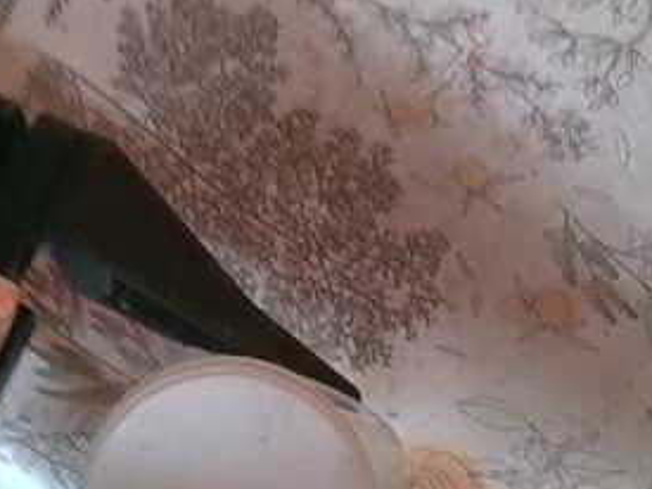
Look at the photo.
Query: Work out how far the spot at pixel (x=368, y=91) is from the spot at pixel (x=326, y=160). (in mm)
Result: 27
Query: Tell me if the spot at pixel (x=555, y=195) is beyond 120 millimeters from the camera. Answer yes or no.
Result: Yes.
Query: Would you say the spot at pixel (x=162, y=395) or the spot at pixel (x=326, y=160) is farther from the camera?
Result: spot at pixel (x=326, y=160)
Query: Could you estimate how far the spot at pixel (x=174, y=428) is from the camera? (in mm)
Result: 116
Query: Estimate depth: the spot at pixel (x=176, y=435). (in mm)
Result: 116
